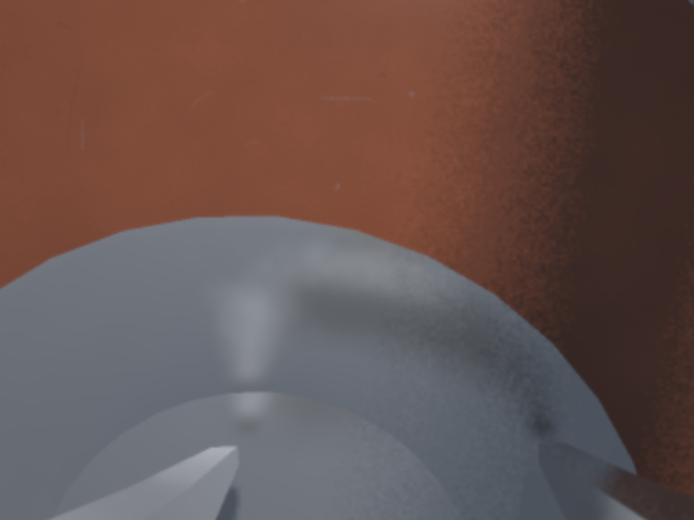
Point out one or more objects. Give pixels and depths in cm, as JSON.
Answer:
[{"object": "plate", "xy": [202, 361], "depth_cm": 14.7}]

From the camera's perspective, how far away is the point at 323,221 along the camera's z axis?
0.501ft

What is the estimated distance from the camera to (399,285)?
5.46 inches

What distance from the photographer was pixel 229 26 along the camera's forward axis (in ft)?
0.502

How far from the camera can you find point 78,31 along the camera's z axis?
155mm

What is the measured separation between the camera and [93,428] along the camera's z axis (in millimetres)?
150

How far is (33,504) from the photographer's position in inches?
5.96

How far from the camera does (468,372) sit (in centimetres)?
14.0

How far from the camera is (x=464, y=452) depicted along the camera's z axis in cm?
14.4
